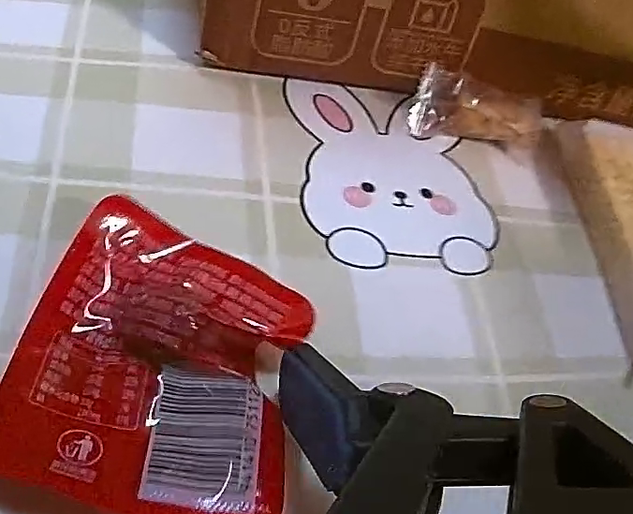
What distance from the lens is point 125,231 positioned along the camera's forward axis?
154 millimetres

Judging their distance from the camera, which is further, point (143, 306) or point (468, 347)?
point (468, 347)

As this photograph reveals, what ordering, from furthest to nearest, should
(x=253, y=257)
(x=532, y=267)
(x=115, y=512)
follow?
(x=532, y=267), (x=253, y=257), (x=115, y=512)

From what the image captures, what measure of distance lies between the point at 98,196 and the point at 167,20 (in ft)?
0.320

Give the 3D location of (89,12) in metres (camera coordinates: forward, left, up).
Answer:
(0.250, 0.086, 0.095)

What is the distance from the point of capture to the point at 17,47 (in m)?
0.227

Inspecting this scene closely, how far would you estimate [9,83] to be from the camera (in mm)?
214

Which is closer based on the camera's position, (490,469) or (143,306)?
(490,469)

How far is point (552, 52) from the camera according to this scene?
0.824ft

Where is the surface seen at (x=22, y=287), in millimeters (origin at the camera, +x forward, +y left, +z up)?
(169, 75, -9)

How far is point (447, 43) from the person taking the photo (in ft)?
0.796

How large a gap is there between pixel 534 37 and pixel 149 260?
17.1 cm

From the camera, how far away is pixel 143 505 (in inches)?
5.00

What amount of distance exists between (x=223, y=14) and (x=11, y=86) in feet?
0.249

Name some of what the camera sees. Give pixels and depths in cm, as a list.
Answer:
- crumpled red foil snack packet (147, 364): 14.2 cm

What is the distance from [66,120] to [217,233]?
0.210 ft

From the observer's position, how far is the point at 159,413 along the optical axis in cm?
13.8

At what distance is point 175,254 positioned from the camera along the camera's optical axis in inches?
6.07
